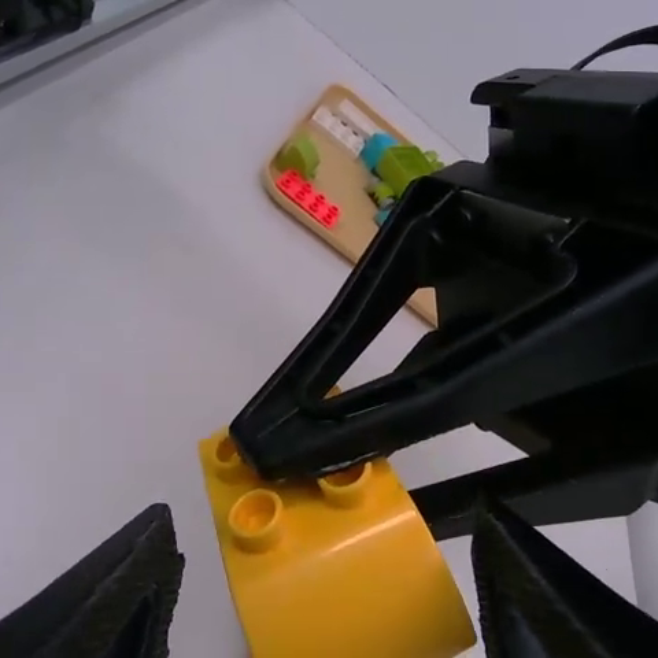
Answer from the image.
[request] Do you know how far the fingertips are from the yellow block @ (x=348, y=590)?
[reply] 16 mm
